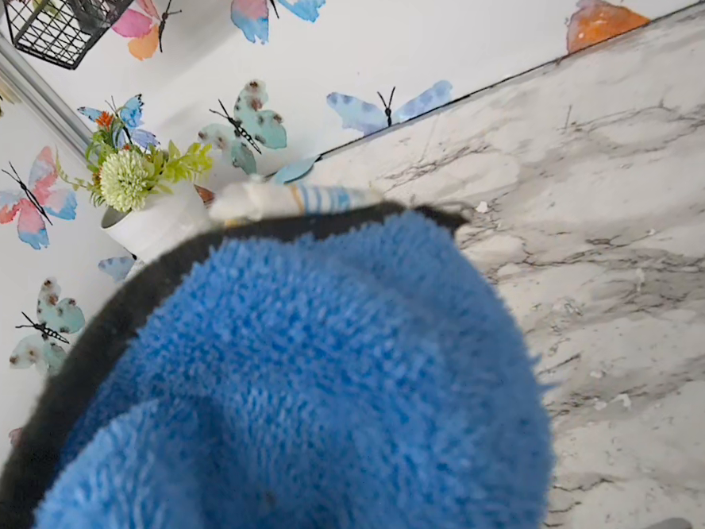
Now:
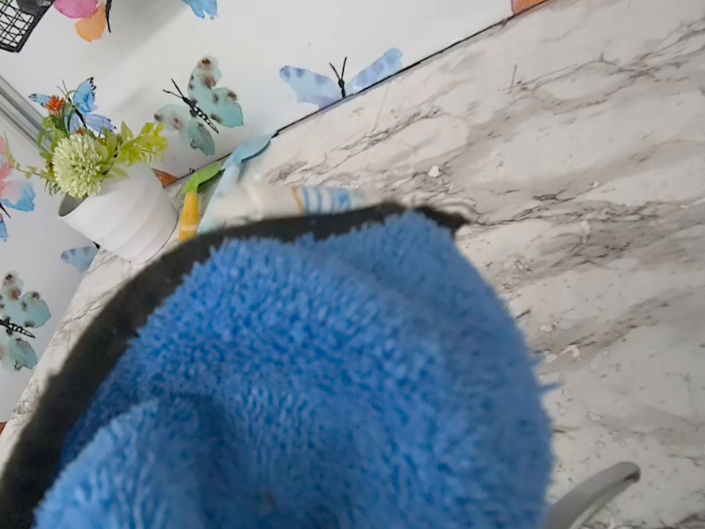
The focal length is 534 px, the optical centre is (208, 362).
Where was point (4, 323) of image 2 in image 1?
[40, 328]
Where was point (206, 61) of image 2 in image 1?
[254, 84]
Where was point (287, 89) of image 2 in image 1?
[333, 115]
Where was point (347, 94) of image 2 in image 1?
[393, 123]
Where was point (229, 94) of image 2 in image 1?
[274, 116]
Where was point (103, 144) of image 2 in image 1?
[150, 161]
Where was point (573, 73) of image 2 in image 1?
[631, 118]
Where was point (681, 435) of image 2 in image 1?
out of view
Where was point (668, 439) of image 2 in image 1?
out of view
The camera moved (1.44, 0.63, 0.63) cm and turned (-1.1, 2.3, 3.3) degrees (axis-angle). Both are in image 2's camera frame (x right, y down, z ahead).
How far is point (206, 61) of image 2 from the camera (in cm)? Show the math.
In image 1: (254, 84)
Lens distortion: small, but non-square pixels can throw off triangulation
Estimated depth ≈ 64.9 cm
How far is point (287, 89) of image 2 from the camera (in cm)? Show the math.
In image 1: (333, 115)
Lens distortion: small, but non-square pixels can throw off triangulation
Estimated depth ≈ 63.4 cm
